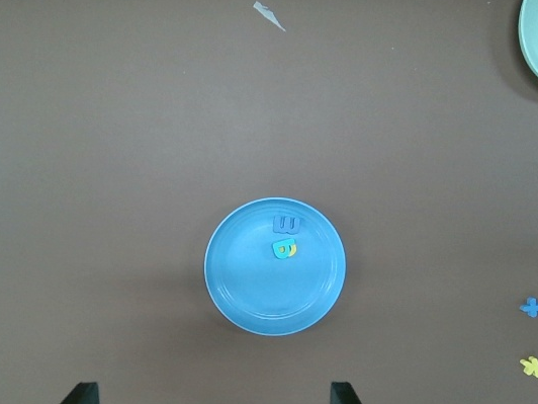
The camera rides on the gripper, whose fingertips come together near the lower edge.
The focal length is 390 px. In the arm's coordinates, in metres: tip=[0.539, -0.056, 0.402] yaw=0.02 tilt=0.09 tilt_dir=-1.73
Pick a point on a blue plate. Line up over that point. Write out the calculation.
Blue plate: at (272, 288)
Going straight down, the gripper lands at: (238, 237)
Gap right in the image: about 0.050 m
Gap up in the image: about -0.075 m
Image right, in the arm's axes = (cos(yaw), sin(yaw)) = (cos(0.02), sin(0.02)) = (1.000, 0.020)
Image up, in the arm's axes = (-sin(yaw), cos(yaw)) = (-0.020, 1.000)
Move = gap right * image right + gap up * image up = 0.050 * (1.000, 0.020) + (-0.075) * (-0.020, 1.000) = (0.052, -0.074) m
Target = tip + move = (0.539, -0.056) + (0.052, -0.074) = (0.591, -0.130) m
Distance to move = sqrt(0.052^2 + (-0.074)^2) = 0.090 m
Lined up before moving (within 0.02 m)? 0.090 >= 0.02, so no
